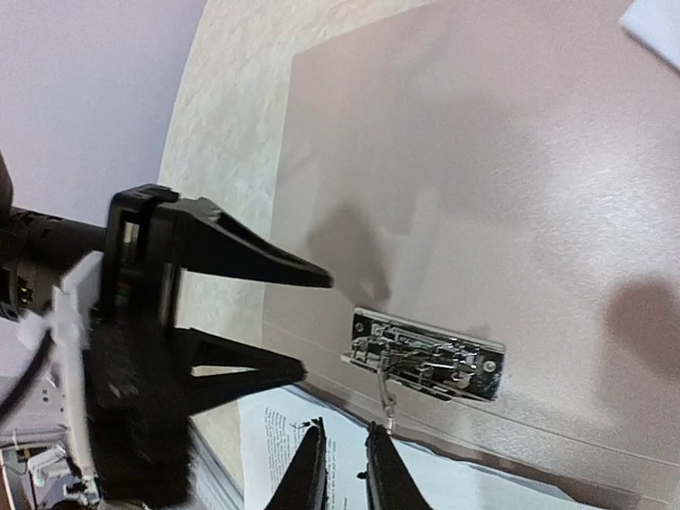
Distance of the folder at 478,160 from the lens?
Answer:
The folder at 478,160 sits 17 cm from the camera.
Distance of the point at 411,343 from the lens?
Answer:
The point at 411,343 sits 20 cm from the camera.
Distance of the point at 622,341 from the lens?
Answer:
The point at 622,341 sits 12 cm from the camera.
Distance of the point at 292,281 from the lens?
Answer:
The point at 292,281 sits 16 cm from the camera.
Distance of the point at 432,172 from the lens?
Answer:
The point at 432,172 sits 19 cm from the camera.
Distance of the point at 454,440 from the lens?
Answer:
The point at 454,440 sits 17 cm from the camera.
